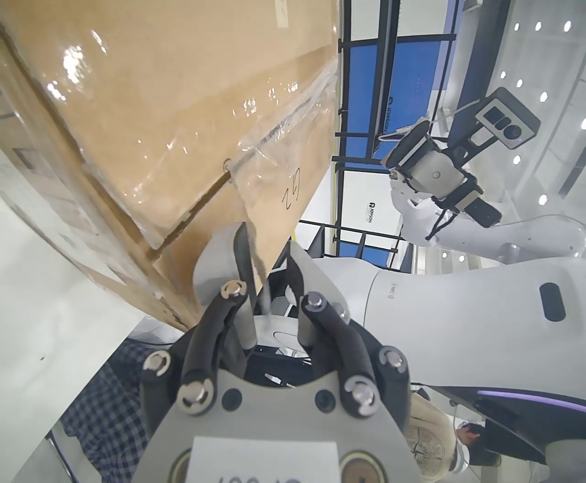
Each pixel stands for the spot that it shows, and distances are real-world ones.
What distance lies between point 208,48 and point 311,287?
11.4 centimetres

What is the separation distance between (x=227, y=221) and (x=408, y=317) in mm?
393

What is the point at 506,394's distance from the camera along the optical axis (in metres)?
0.269

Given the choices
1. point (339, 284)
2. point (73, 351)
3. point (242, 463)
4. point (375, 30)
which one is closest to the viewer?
point (242, 463)

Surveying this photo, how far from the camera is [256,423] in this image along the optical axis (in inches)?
2.02

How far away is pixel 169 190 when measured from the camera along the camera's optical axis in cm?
8.9

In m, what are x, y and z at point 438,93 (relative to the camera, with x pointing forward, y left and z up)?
(2.232, -1.711, 1.648)

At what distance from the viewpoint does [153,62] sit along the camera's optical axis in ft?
0.230

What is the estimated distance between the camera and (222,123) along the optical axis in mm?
109

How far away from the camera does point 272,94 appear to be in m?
0.145

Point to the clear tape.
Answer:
(249, 228)

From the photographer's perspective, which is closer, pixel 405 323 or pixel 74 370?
pixel 74 370

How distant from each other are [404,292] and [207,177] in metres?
0.431

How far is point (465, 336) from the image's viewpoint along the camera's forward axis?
0.326 meters

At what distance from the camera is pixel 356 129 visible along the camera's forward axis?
2.807m

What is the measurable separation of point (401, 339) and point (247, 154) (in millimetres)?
410

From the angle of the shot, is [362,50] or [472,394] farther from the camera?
[362,50]

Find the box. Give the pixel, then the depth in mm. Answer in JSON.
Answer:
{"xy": [160, 114], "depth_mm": 77}

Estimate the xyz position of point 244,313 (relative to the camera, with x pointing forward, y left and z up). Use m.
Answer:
(0.090, 0.015, -0.028)
